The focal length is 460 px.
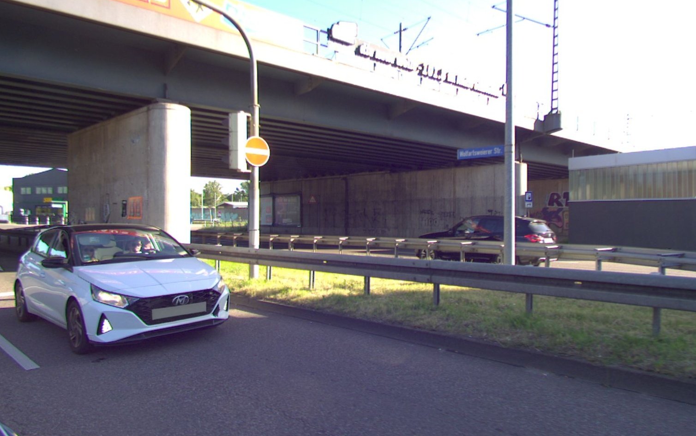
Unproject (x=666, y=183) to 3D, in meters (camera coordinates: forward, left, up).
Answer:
(26.76, -19.29, 2.04)

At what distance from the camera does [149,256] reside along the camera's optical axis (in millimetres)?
6773

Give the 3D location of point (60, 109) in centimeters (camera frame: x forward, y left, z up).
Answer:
(1688, 1009, 370)

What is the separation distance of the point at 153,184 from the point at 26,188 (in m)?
78.3

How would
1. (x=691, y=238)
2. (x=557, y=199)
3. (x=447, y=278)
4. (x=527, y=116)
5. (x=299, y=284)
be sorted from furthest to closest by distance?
(x=557, y=199) > (x=527, y=116) > (x=691, y=238) > (x=299, y=284) > (x=447, y=278)

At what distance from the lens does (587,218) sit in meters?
24.3

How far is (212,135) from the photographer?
21.3 meters

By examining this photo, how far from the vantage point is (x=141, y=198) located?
1479cm

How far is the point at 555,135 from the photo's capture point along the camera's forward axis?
26512 mm

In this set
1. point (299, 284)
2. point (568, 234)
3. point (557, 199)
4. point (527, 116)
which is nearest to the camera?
point (299, 284)

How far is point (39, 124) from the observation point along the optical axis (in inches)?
744

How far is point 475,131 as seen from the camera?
997 inches

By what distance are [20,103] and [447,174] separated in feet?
72.4

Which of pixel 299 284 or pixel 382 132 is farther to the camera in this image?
pixel 382 132

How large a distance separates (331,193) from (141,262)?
30880mm

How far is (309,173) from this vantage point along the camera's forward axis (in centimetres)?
3711

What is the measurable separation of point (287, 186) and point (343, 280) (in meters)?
33.3

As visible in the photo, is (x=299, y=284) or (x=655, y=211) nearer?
(x=299, y=284)

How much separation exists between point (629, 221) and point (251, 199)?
3235cm

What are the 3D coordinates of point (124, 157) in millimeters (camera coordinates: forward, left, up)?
(15727, 7354, 1943)

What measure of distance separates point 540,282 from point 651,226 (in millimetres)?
21580

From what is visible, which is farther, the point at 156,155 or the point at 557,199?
the point at 557,199

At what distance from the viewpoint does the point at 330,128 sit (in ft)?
62.7
